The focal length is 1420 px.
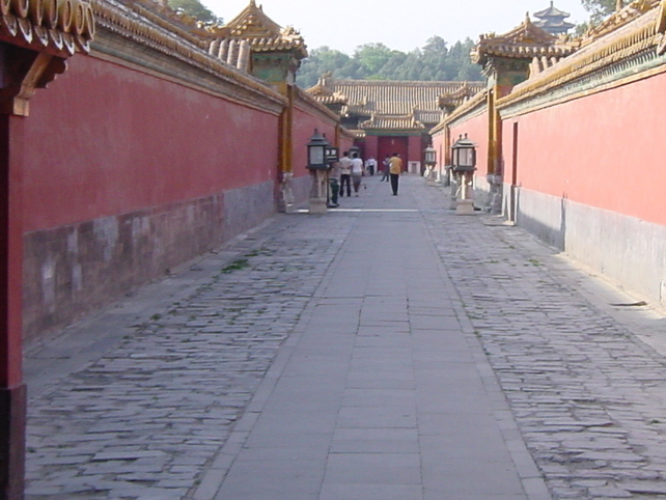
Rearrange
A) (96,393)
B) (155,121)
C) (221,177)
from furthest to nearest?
(221,177)
(155,121)
(96,393)

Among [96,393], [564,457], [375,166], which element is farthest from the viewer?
[375,166]

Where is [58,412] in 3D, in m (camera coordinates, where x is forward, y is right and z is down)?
(10.57, -1.95, 1.15)

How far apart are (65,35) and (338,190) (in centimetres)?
3906

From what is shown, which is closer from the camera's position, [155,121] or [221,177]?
[155,121]

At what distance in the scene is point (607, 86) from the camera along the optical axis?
2062cm

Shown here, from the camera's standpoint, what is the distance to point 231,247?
86.5 ft

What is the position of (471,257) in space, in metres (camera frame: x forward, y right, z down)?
(24.28, 2.37, 0.13)

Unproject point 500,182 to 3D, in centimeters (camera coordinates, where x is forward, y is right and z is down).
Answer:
(3839, 454, -184)

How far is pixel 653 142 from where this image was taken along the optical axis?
55.6ft

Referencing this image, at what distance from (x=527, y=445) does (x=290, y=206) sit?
3052 cm

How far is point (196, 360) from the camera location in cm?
1305

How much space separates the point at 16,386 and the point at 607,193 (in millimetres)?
14626

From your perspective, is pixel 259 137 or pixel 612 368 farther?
pixel 259 137

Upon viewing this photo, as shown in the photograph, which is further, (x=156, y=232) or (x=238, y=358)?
(x=156, y=232)

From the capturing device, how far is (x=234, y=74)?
27.5m

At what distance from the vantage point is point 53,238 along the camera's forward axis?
14.0m

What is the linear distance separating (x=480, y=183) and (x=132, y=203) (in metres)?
28.0

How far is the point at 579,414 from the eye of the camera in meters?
10.3

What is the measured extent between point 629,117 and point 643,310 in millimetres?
3410

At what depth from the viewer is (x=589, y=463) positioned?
878cm

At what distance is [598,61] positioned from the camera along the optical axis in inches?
825

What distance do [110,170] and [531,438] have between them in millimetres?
8221
